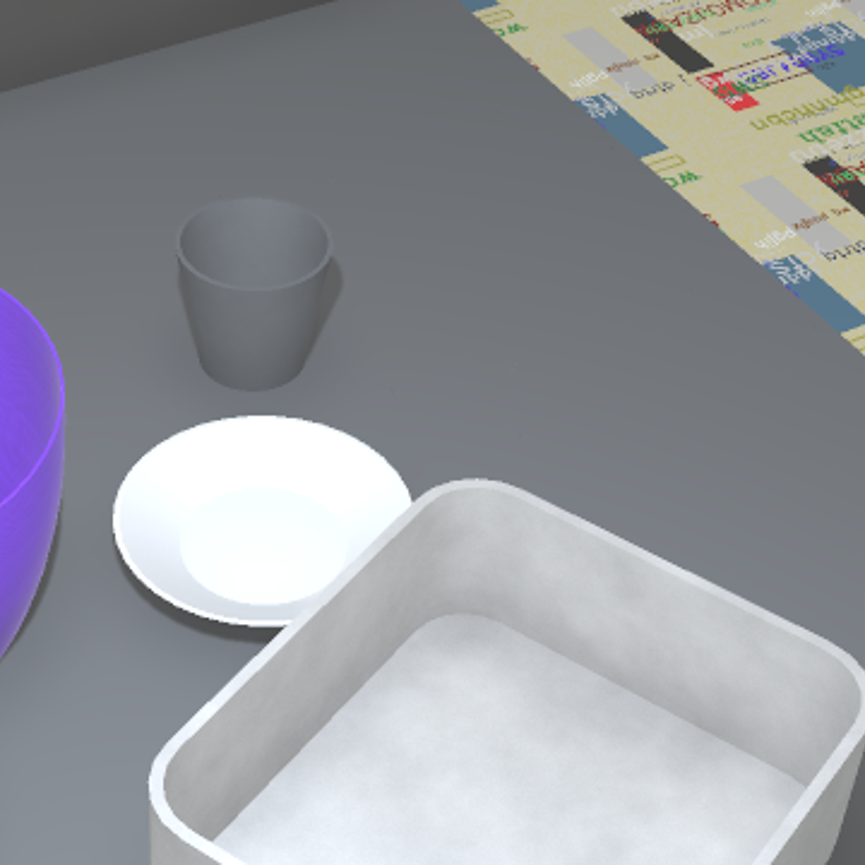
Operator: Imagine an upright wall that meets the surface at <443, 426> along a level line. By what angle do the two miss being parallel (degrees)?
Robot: 90°
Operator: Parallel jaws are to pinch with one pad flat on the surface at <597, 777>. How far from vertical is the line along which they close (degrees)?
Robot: 0°
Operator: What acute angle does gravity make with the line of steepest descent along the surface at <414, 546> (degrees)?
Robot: 0°
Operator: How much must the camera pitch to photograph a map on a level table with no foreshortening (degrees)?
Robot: 48°
